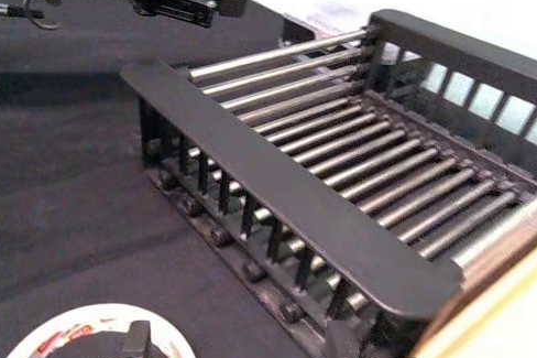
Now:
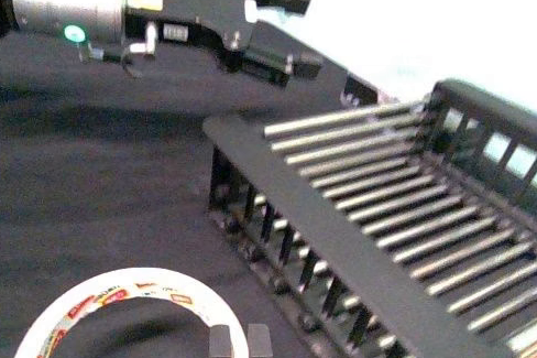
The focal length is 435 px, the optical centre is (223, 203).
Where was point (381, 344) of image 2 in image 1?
[330, 283]
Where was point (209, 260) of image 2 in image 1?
[147, 220]
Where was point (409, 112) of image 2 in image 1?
[346, 48]
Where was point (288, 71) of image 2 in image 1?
[211, 5]
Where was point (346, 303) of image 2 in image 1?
[291, 247]
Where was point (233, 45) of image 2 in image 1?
out of view
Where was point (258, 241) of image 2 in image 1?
[196, 194]
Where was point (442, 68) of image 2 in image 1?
[378, 5]
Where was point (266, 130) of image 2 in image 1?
[193, 73]
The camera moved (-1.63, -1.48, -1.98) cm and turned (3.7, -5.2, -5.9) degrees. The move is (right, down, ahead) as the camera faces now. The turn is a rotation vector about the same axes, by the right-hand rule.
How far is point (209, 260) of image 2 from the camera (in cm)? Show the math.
Match in image 1: (147, 220)
Lens distortion: small
Corrected for the turn = (147, 220) rotated by (-3.7, 5.2, 5.9) degrees = (184, 242)
Disparity in x = 184 - 209 = -25 px
Pixels from centre = 184 - 223 = -39 px
Depth = (focal length × move right - pixels from centre × move ahead) / disparity = (435 × (-1.63) - (-39) × (-1.98)) / (-25) = (-709.05 - 77.22) / (-25) = -786.27 / (-25) = 31.5 cm
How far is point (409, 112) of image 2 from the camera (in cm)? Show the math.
Match in image 1: (346, 48)
Lens distortion: small
Corrected for the turn = (346, 48) rotated by (-3.7, 5.2, 5.9) degrees = (401, 90)
Disparity in y = 90 - 112 = -22 px
Pixels from centre = 90 - 203 = -113 px
Depth = (focal length × move down - pixels from centre × move ahead) / disparity = (435 × (-1.48) - (-113) × (-1.98)) / (-22) = (-643.8 - 223.74) / (-22) = -867.54 / (-22) = 39.4 cm
